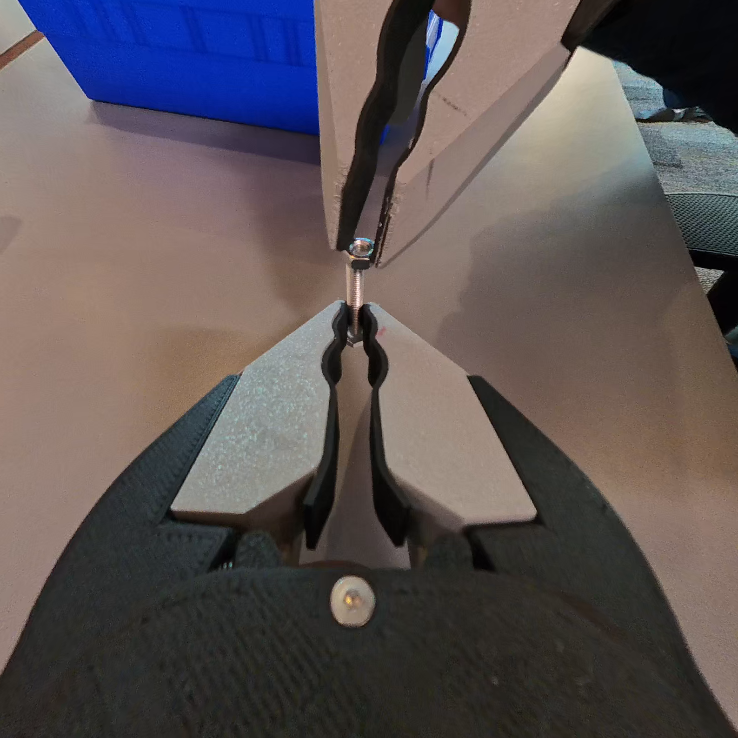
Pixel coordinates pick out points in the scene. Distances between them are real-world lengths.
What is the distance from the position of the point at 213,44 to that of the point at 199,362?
22.3cm

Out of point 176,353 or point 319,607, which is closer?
point 319,607

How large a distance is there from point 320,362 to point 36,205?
282 millimetres

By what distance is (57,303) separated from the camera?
0.206 meters

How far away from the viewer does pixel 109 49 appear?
9.97 inches

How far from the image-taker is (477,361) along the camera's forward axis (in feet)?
0.649

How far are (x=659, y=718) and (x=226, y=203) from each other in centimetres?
28.5

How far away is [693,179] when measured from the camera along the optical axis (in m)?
1.461

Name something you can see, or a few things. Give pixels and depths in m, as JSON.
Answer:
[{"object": "nut", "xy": [360, 250], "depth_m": 0.115}, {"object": "bolt", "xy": [355, 286], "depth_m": 0.127}]

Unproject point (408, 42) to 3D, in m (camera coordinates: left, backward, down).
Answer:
(-0.010, -0.097, -0.090)

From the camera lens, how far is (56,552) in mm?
152

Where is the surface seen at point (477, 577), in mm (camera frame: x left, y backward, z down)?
(-15, -55, 29)

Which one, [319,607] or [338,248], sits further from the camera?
[338,248]

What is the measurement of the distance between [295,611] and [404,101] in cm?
14.7

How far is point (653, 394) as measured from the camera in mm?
193

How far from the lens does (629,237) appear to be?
0.796ft

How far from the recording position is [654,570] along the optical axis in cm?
15.8

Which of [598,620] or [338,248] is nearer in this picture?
[598,620]
